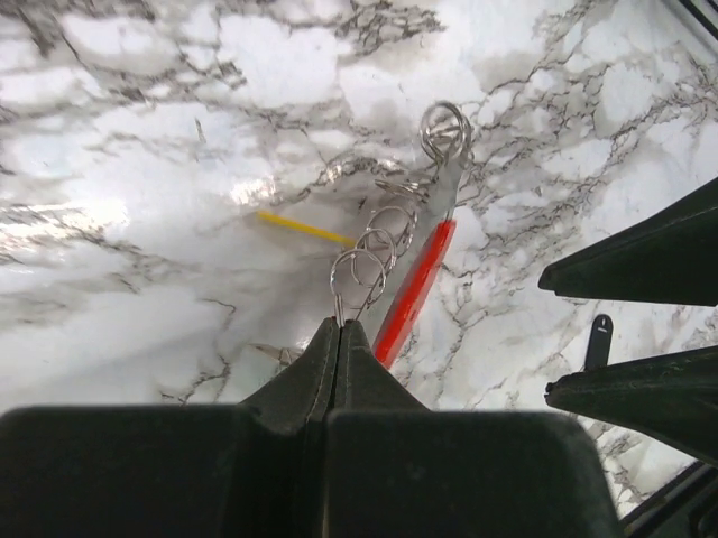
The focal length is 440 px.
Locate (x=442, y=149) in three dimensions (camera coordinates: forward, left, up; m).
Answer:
(0.250, -0.046, 0.071)

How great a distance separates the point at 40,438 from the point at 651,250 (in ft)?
0.544

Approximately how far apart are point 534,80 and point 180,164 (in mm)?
227

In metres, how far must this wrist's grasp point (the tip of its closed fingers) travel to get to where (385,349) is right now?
0.065

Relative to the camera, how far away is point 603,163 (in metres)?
0.319

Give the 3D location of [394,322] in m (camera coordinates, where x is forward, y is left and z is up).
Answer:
(0.217, -0.016, -0.024)

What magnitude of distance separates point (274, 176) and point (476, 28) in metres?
0.156

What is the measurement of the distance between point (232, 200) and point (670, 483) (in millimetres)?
443

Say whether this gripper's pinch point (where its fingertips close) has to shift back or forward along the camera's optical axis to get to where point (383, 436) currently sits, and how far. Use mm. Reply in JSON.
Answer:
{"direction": "back", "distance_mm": 117}

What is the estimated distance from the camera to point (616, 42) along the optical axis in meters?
0.319

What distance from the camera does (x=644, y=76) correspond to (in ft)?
1.105

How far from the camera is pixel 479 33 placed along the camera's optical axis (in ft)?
0.851

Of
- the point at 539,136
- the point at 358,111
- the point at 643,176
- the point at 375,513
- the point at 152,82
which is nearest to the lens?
the point at 375,513

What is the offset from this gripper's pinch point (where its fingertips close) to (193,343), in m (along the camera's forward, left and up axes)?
(0.045, 0.068, -0.012)

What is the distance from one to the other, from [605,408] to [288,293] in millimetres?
140

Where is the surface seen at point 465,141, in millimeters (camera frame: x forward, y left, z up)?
(256, -60, 78)

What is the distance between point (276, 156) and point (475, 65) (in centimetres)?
13.8

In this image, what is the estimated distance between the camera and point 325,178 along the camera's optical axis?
219mm

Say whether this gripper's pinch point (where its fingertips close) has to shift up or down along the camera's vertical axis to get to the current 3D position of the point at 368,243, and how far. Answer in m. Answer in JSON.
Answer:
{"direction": "up", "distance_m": 0.035}

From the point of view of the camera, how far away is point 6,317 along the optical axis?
16.3 centimetres

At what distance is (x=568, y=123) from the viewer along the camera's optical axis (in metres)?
0.300

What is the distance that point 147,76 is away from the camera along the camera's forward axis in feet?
0.590

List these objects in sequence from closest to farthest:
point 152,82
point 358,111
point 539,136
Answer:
1. point 152,82
2. point 358,111
3. point 539,136

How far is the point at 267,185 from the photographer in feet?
0.674

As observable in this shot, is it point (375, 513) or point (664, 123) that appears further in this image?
point (664, 123)

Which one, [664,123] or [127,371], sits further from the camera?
[664,123]

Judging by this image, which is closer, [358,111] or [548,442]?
[548,442]
